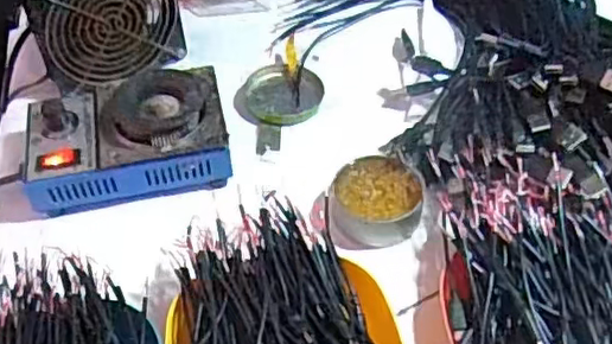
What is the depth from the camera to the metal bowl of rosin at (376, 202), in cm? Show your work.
Opposite edges: (329, 201), (423, 201)
Real span parallel to the image plane ~ 6.8 cm
Apparent span = 423 - 329 = 94 px
Focal length ~ 730 px
Depth = focal length * real span / apparent span = 730 * 6.8 / 94 = 52.8 cm
